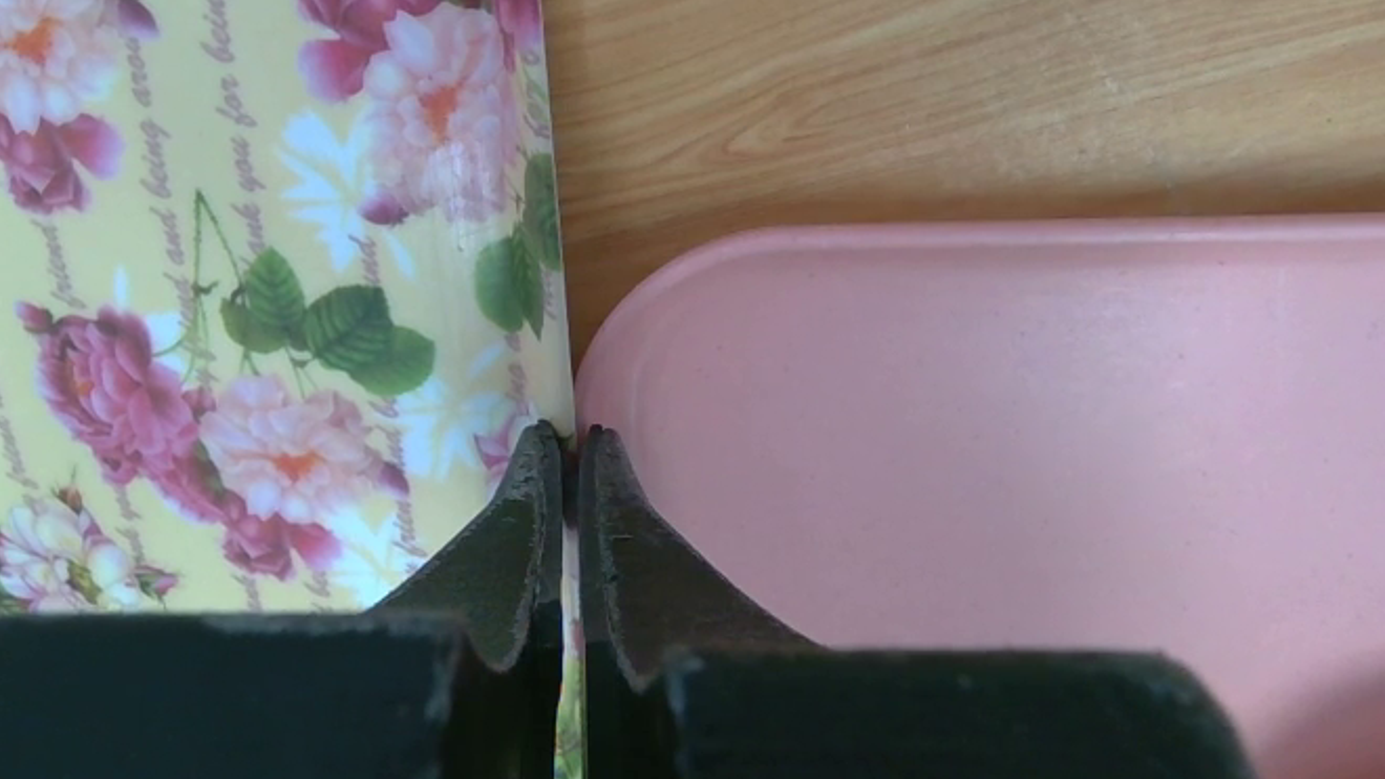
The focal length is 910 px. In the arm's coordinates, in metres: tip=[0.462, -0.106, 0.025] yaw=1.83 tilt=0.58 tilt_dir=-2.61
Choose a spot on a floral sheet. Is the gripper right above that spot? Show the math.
Floral sheet: pixel (202, 353)
Going straight down, the gripper lands at: (581, 430)
Offset right in the picture: about -0.069 m
Offset up in the picture: about 0.009 m
Picture right, in the arm's axes = (cos(yaw), sin(yaw)) = (cos(1.83), sin(1.83)) = (-0.256, 0.967)
Picture up, in the arm's axes = (-sin(yaw), cos(yaw)) = (-0.967, -0.256)
Move = offset right * picture right + offset up * picture up = -0.069 * (-0.256, 0.967) + 0.009 * (-0.967, -0.256) = (0.009, -0.069) m
New position = tip + move = (0.462, -0.106) + (0.009, -0.069) = (0.471, -0.175) m
Length of the move = sqrt(0.009^2 + (-0.069)^2) = 0.070 m
Lined up (within 0.02 m)? 0.070 >= 0.02, so no
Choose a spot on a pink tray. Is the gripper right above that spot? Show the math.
Pink tray: pixel (1041, 414)
Going straight down, the gripper lands at: (581, 430)
Offset right in the picture: about 0.074 m
Offset up in the picture: about 0.007 m
Picture right, in the arm's axes = (cos(yaw), sin(yaw)) = (cos(1.83), sin(1.83)) = (-0.256, 0.967)
Picture up, in the arm's axes = (-sin(yaw), cos(yaw)) = (-0.967, -0.256)
Move = offset right * picture right + offset up * picture up = 0.074 * (-0.256, 0.967) + 0.007 * (-0.967, -0.256) = (-0.026, 0.070) m
New position = tip + move = (0.462, -0.106) + (-0.026, 0.070) = (0.436, -0.036) m
Length of the move = sqrt((-0.026)^2 + 0.070^2) = 0.075 m
Lined up (within 0.02 m)? 0.075 >= 0.02, so no
